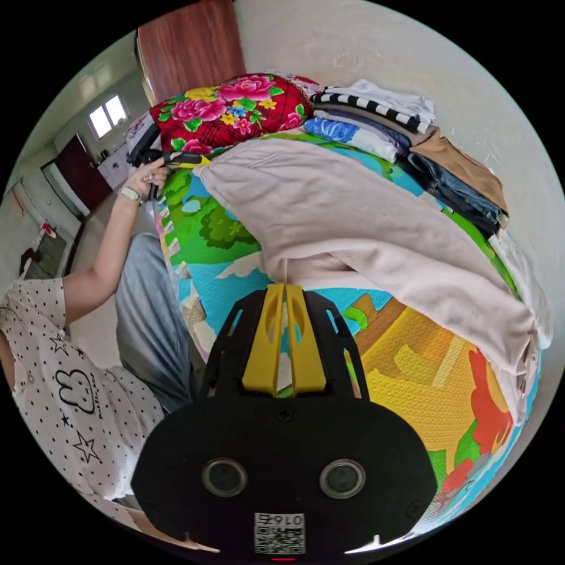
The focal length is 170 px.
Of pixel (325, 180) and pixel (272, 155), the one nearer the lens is pixel (325, 180).
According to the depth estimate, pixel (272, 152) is 16.0 inches from the camera.
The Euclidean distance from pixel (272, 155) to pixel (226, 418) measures 21.9 inches.
